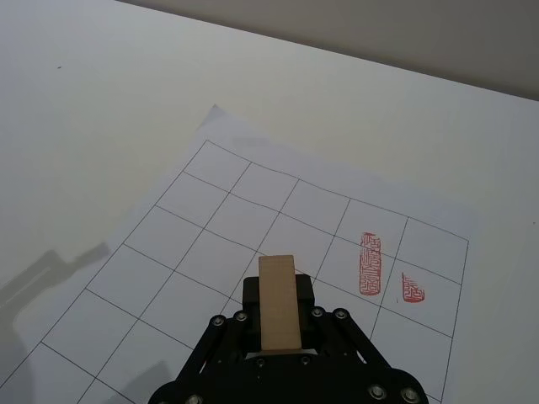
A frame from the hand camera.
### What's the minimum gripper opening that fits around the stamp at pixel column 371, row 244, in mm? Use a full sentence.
The span of the stamp at pixel column 371, row 244 from edge to edge is 14 millimeters.

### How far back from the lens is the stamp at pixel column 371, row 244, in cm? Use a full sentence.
In camera coordinates, the stamp at pixel column 371, row 244 has a depth of 21.0 centimeters.

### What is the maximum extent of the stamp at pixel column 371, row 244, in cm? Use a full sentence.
Measured along its longest side, the stamp at pixel column 371, row 244 is about 4.1 centimeters.

